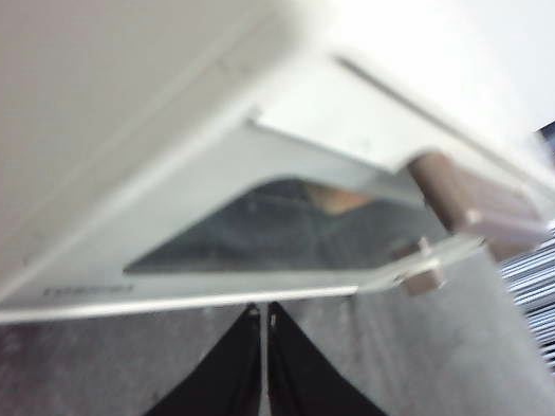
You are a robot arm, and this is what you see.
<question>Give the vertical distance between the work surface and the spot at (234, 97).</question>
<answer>about 18.3 cm</answer>
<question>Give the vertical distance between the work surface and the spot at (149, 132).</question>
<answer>about 16.0 cm</answer>
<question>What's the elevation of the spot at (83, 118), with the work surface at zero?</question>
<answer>about 13.7 cm</answer>
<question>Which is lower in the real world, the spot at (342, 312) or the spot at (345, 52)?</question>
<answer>the spot at (342, 312)</answer>
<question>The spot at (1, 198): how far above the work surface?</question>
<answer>about 8.5 cm</answer>
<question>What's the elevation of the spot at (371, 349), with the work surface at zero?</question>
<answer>about 0.0 cm</answer>
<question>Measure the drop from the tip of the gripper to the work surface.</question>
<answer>about 14.8 cm</answer>
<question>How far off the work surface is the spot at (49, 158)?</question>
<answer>about 11.7 cm</answer>
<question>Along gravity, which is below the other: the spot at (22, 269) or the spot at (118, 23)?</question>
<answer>the spot at (22, 269)</answer>
